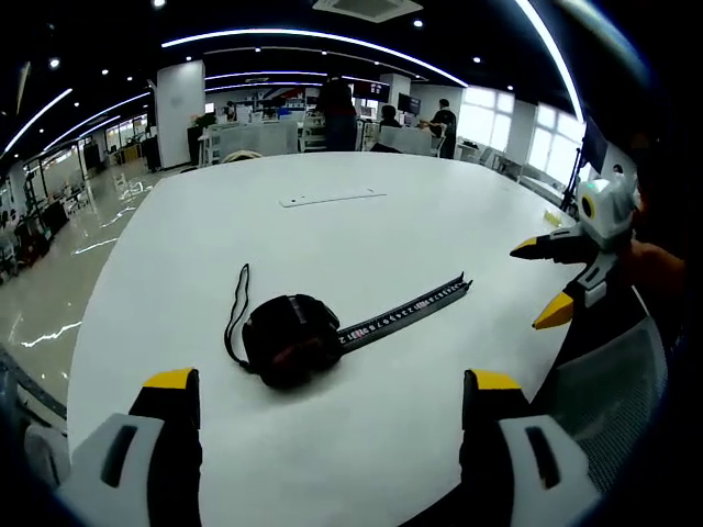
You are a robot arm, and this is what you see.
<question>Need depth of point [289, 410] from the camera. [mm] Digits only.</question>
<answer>184</answer>
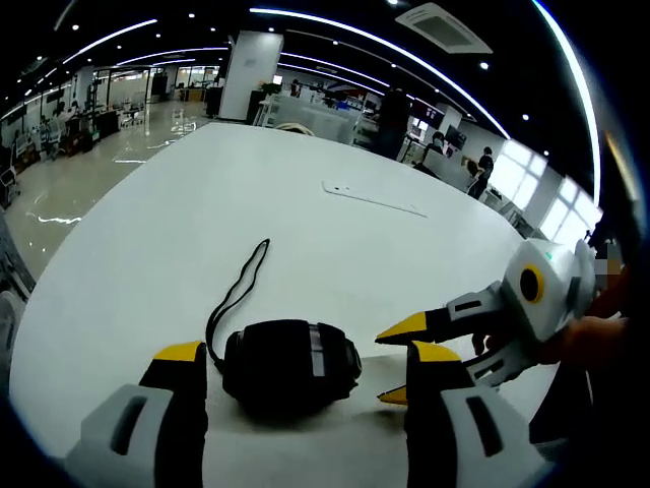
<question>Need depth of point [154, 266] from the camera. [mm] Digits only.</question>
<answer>192</answer>
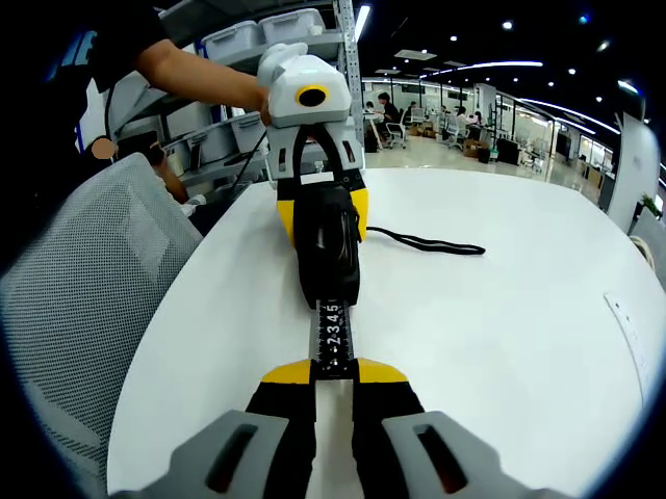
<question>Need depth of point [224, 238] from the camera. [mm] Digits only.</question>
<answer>293</answer>
